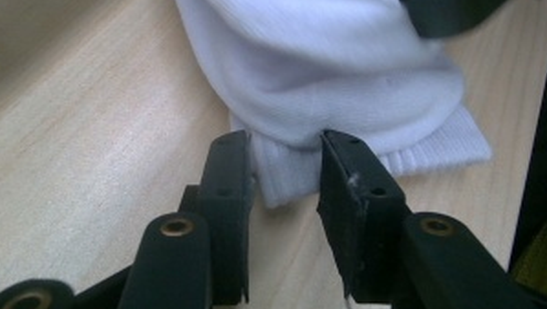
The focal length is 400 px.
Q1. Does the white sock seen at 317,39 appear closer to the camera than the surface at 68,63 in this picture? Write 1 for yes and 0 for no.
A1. 1

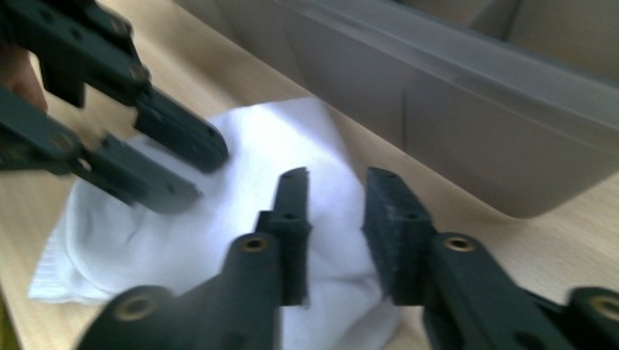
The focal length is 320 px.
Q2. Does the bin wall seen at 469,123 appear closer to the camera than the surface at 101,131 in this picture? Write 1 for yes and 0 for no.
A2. 1

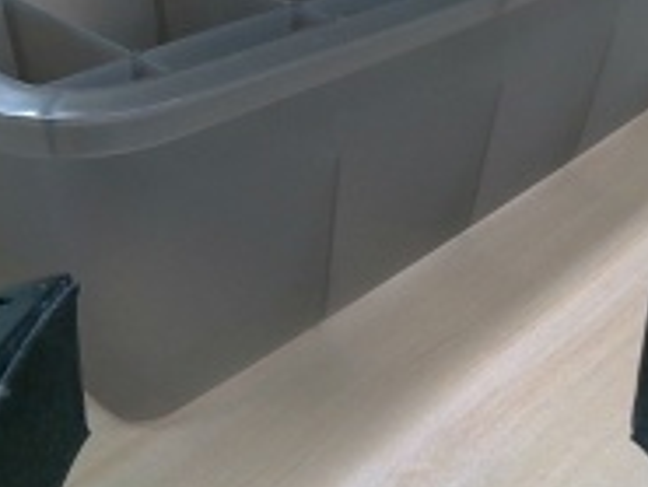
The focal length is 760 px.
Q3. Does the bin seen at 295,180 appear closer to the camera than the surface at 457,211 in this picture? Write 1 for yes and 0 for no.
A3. 1

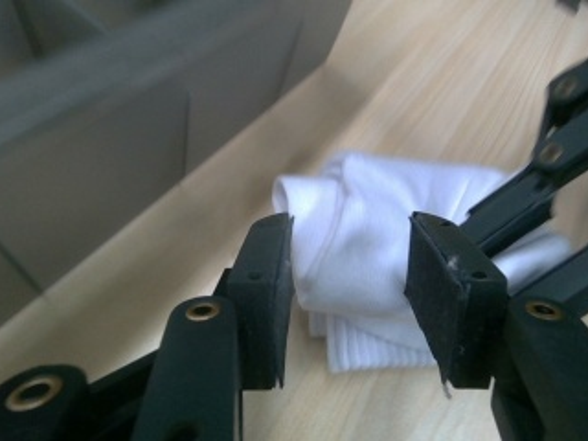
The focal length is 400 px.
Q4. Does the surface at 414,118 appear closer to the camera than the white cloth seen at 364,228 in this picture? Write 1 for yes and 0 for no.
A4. 0

